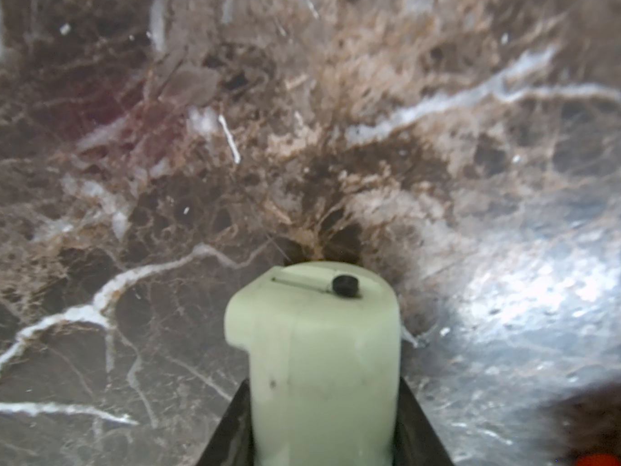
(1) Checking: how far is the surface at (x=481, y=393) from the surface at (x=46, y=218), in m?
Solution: Roughly 0.15 m.
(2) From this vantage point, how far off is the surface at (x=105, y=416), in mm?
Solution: Roughly 131 mm.
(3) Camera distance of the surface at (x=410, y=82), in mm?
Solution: Roughly 70 mm.
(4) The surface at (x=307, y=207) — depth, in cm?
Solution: Roughly 9 cm.
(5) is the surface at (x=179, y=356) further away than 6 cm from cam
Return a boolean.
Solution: True
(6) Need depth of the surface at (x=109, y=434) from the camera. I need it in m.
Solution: Roughly 0.13 m.
